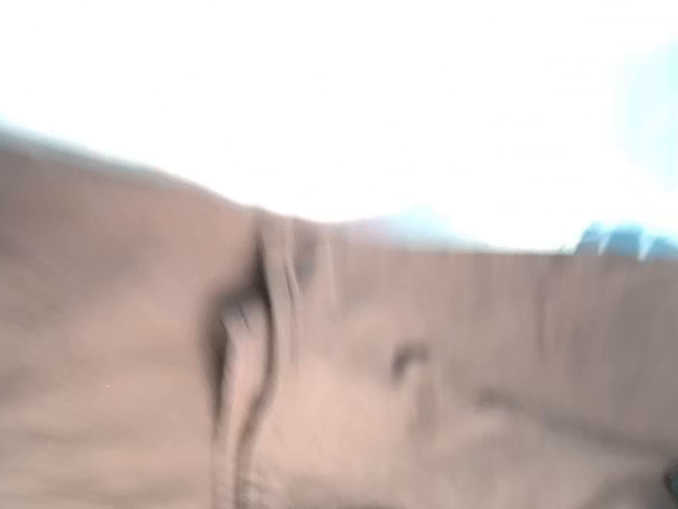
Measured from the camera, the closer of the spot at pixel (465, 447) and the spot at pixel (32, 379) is the spot at pixel (32, 379).
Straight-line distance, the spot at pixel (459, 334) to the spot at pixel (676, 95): 16.7 in.
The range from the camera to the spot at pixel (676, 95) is 24.3 in.
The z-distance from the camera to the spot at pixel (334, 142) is 13.7 in.
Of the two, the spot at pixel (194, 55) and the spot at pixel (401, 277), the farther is the spot at pixel (401, 277).
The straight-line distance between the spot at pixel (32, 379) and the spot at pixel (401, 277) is 9.2 in.
